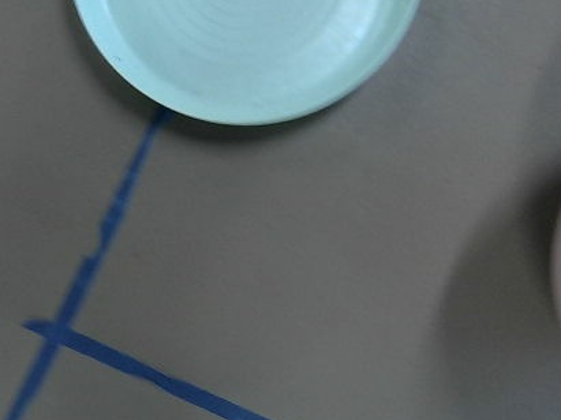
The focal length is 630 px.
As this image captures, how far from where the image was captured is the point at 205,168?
345mm

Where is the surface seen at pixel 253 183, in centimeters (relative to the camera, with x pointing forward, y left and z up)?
(34.7, 1.5, 1.4)

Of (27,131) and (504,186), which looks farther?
(504,186)

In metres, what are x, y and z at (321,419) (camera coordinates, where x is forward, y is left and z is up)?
(0.344, -0.023, -0.115)

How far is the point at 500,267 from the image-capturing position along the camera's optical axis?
357mm

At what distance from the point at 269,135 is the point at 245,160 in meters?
0.019

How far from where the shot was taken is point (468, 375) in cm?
35.3

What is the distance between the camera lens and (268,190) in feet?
1.140

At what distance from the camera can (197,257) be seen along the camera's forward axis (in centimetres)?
34.2

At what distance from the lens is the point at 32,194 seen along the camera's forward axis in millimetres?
335

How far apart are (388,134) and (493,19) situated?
0.085m

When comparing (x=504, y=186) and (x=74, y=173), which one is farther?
(x=504, y=186)

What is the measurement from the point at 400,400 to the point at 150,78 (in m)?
0.220

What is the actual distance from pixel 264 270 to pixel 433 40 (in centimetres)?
15.6

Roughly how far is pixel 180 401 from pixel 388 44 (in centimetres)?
22.2

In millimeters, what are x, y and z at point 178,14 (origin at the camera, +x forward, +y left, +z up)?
(345, 56, 106)

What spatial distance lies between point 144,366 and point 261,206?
109 mm

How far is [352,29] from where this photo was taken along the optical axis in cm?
35.3

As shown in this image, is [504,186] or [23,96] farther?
[504,186]

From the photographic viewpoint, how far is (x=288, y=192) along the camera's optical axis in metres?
0.349

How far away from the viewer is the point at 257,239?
34.5 cm
